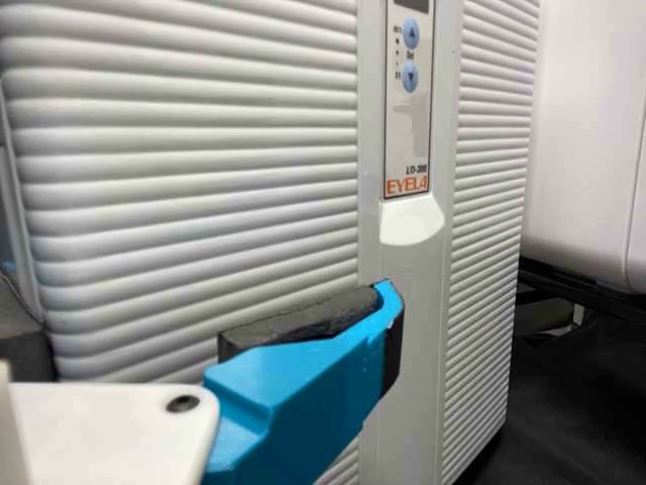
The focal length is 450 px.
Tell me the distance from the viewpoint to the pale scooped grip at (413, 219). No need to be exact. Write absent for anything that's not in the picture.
228 millimetres.

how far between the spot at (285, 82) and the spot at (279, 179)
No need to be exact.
34 millimetres.

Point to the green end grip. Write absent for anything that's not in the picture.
absent

